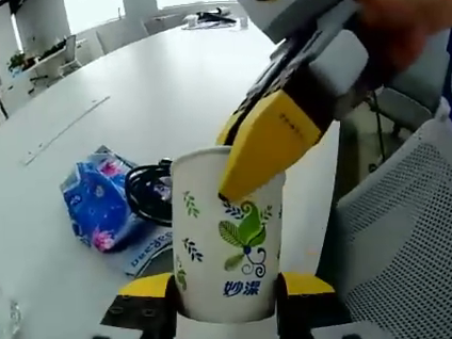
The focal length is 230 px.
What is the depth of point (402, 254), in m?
0.140
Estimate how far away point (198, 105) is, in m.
0.444
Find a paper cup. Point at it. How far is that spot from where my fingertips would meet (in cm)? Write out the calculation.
Where the fingertips would meet: at (222, 262), depth ≈ 12.4 cm
Paper cup: at (226, 244), depth ≈ 9.8 cm
Forward = object depth - fingertip depth = 9.8 - 12.4 = -2.6 cm
Right of the fingertips ≈ 0.3 cm
Down from the fingertips ≈ -2.0 cm
Total distance = √(forward² + right² + down²) = √((-2.6)² + 0.3² + (-2.0)²) = 3.3 cm
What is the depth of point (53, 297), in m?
0.175
